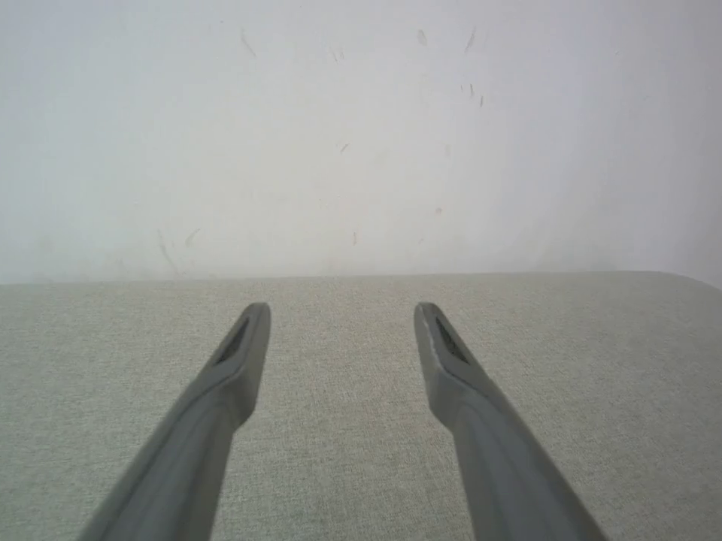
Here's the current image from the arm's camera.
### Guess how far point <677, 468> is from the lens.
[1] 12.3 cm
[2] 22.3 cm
2

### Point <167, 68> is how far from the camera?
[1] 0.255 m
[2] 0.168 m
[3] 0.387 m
3

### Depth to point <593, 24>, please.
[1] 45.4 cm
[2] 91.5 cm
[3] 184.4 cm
1

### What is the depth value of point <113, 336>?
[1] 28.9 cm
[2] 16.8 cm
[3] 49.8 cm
1

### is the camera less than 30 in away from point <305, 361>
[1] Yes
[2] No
1

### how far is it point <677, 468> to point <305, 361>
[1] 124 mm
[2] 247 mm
2

